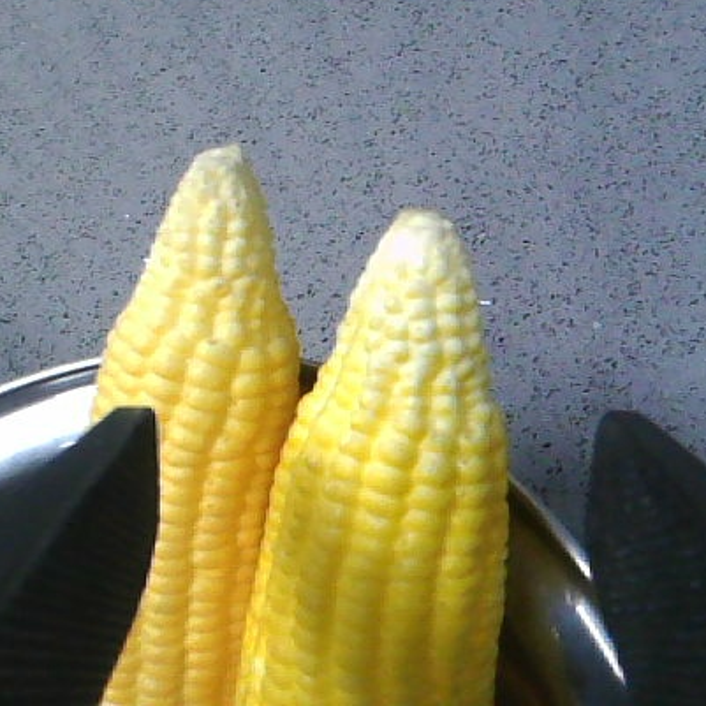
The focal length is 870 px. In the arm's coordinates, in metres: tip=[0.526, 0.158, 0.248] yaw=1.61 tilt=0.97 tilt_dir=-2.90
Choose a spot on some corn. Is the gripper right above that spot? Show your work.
Corn: at (377, 590)
Where the gripper would land: (407, 503)
Error right in the image ≈ -0.007 m
Error up in the image ≈ -0.011 m
Image right, in the arm's axes = (cos(yaw), sin(yaw)) = (cos(1.61), sin(1.61)) = (-0.039, 0.999)
Image up, in the arm's axes = (-sin(yaw), cos(yaw)) = (-0.999, -0.039)
Move = error right × image right + error up × image up = -0.007 × (-0.039, 0.999) + (-0.011) × (-0.999, -0.039) = (0.011, -0.007) m
Goal = tip + move = (0.526, 0.158) + (0.011, -0.007) = (0.537, 0.151) m
Length of the move = √(0.011² + (-0.007)²) = 0.013 m
Lined up (within 0.02 m)? 0.013 < 0.02, so yes
